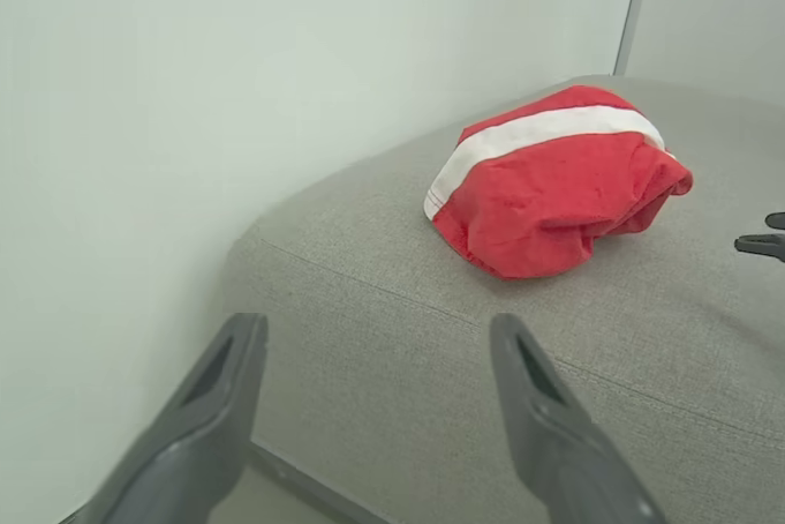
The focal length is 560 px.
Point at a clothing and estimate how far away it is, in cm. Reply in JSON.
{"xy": [555, 180], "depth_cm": 39.7}
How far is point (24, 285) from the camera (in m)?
0.434
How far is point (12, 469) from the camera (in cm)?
48.2
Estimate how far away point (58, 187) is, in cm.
42.7
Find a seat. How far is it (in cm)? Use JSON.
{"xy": [670, 356], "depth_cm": 36.9}
